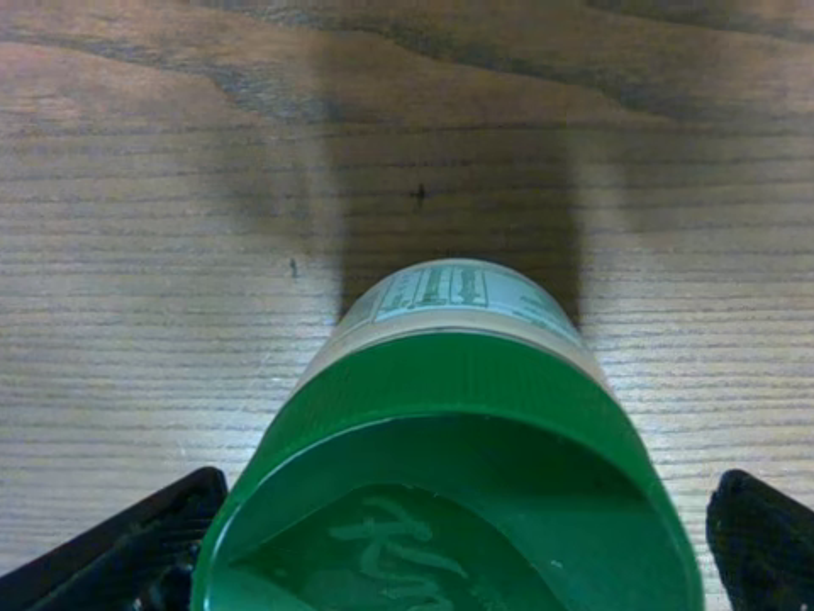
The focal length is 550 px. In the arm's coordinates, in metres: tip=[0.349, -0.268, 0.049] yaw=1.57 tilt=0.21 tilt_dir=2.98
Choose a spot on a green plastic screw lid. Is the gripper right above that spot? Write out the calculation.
Green plastic screw lid: at (448, 489)
Spot straight below the gripper: (460, 501)
Error right in the picture: about -0.002 m
Error up in the picture: about 0.016 m
Picture right, in the arm's axes = (cos(yaw), sin(yaw)) = (cos(1.57), sin(1.57)) = (0.001, 1.000)
Picture up, in the arm's axes = (-sin(yaw), cos(yaw)) = (-1.000, 0.001)
Move = error right * picture right + error up * picture up = -0.002 * (0.001, 1.000) + 0.016 * (-1.000, 0.001) = (-0.016, -0.002) m
Target = tip + move = (0.349, -0.268) + (-0.016, -0.002) = (0.333, -0.270) m
Distance to move = sqrt((-0.016)^2 + (-0.002)^2) = 0.016 m
Lined up (within 0.02 m)? 0.016 < 0.02, so yes
